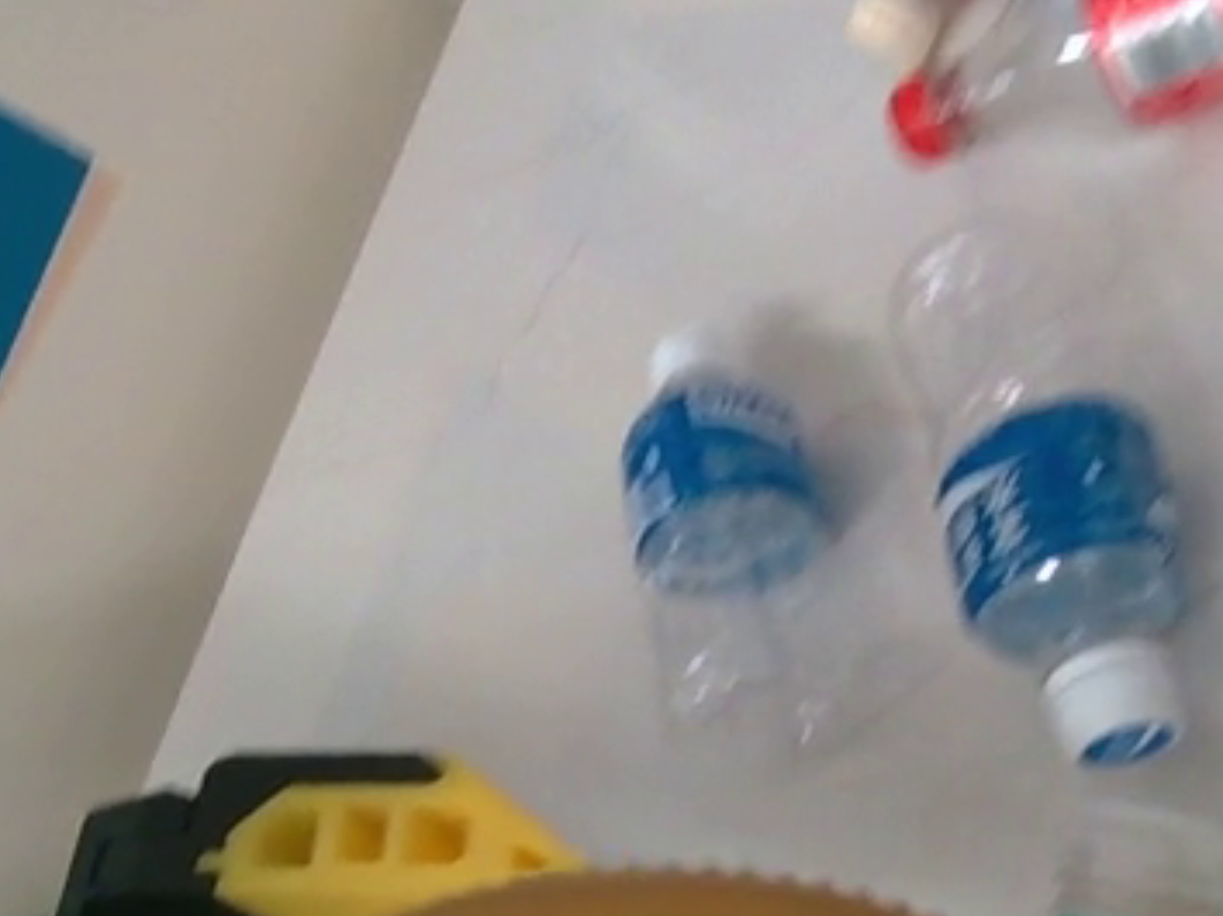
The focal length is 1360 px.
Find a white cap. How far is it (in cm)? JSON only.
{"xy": [1114, 699], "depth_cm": 33.5}
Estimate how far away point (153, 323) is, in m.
0.75
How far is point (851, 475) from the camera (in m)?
0.47
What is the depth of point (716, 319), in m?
0.55
